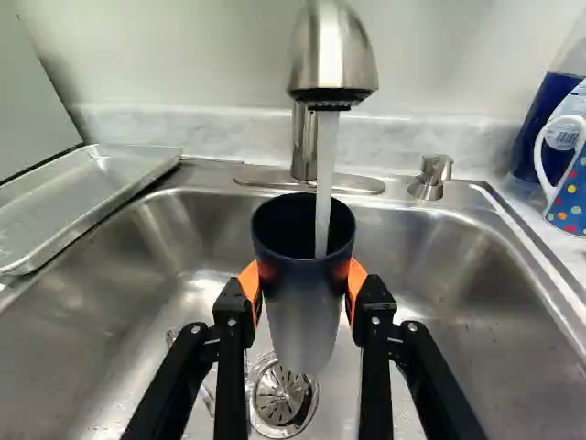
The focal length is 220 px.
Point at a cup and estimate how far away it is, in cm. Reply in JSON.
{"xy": [304, 286], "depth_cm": 12.8}
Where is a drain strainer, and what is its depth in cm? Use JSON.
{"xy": [284, 396], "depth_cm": 33.3}
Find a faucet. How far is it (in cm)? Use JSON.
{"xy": [426, 187], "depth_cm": 34.1}
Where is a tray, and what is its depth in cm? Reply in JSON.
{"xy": [49, 205], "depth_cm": 32.9}
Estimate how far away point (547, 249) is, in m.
0.259
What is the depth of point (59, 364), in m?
0.248
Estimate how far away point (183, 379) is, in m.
0.099
